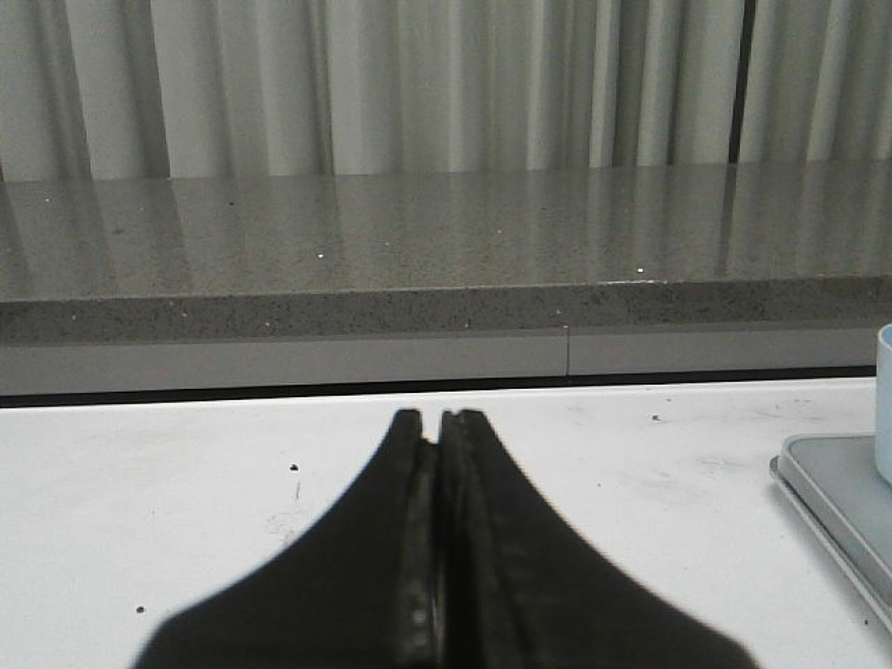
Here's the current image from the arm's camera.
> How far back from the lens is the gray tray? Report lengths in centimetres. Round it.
About 39 centimeters.
